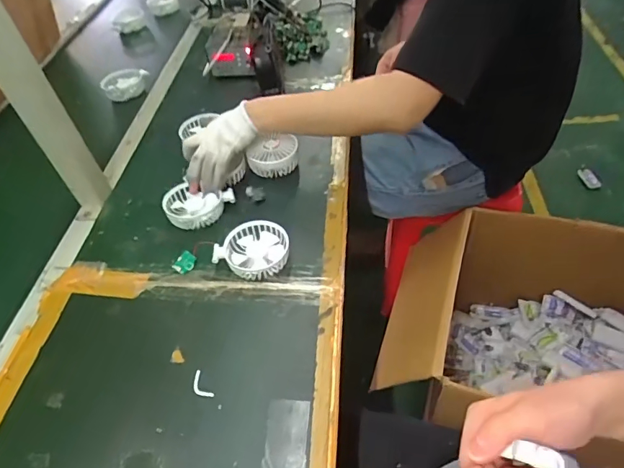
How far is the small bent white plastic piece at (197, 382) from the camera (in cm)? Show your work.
Opposite edges: (197, 370), (213, 397)
True size: about 3.7 cm
Size in pixels = sqrt((213 - 197)^2 + (397 - 370)^2) = 31 px
Focal length: about 440 px
Depth = focal length * true size / size in pixels = 440 * 3.7 / 31 = 52.5 cm
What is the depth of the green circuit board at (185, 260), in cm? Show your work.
Opposite edges: (192, 253), (177, 272)
True size: about 3.4 cm
Size in pixels = sqrt((192 - 177)^2 + (272 - 253)^2) = 24 px
Depth = focal length * true size / size in pixels = 440 * 3.4 / 24 = 62.3 cm
